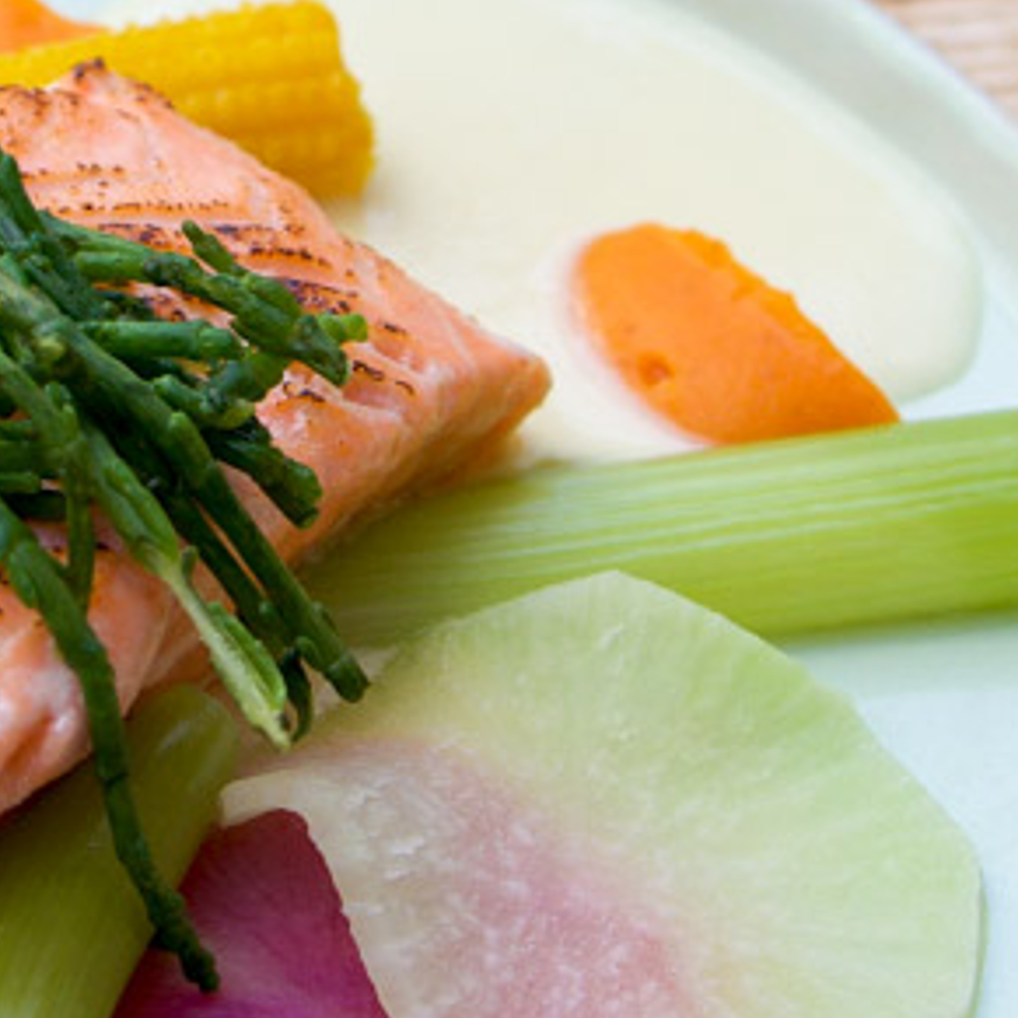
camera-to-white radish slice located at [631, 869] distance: 46.6 cm.
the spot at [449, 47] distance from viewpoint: 58.2 cm.
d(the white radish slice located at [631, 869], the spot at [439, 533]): 5.4 cm.
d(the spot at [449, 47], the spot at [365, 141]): 2.8 cm.
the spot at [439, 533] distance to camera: 51.0 cm.
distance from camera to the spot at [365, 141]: 55.8 cm.
